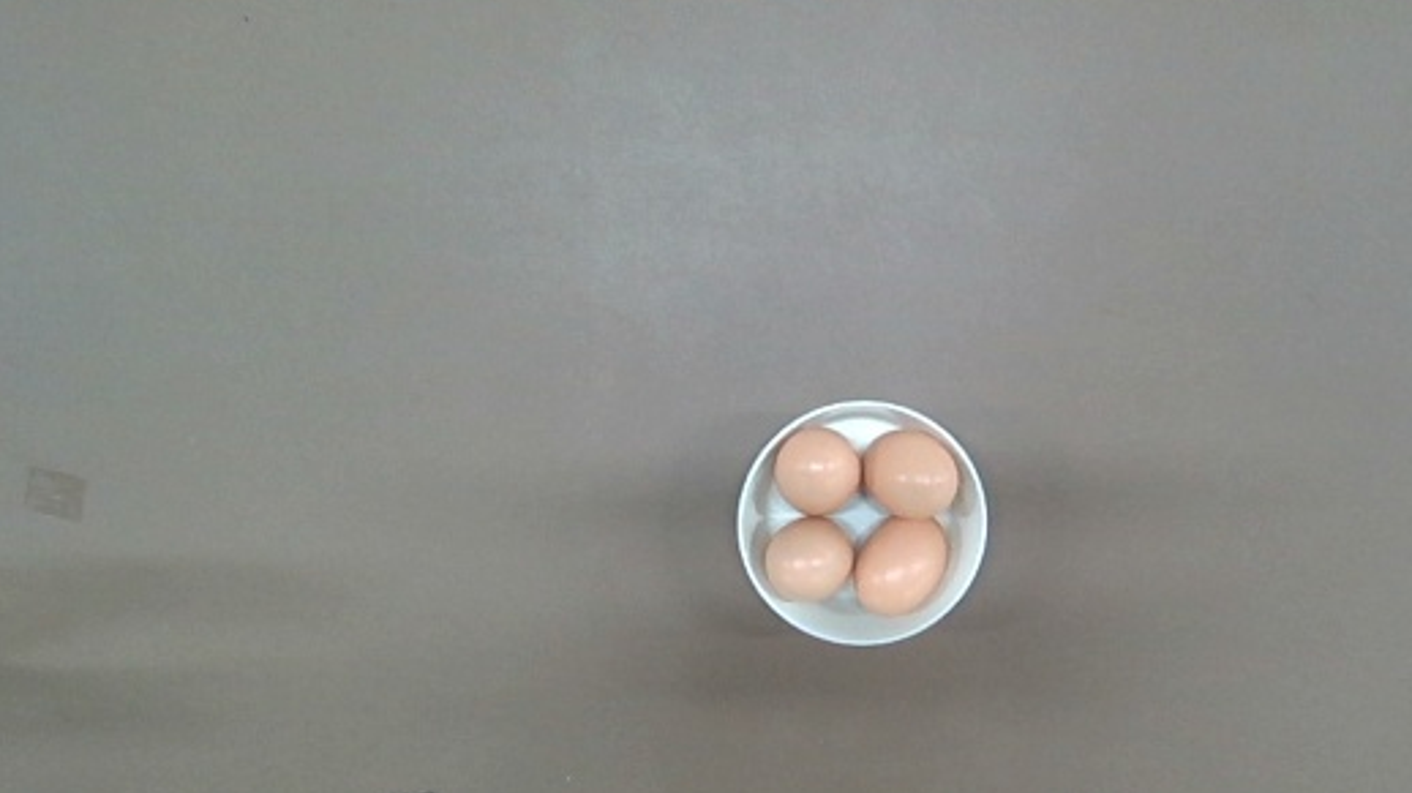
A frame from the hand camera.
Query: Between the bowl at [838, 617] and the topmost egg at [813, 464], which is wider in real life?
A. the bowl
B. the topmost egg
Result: A
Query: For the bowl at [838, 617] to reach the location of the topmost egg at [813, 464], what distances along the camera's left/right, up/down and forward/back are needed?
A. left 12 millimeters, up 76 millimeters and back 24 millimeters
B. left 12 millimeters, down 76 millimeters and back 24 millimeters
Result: A
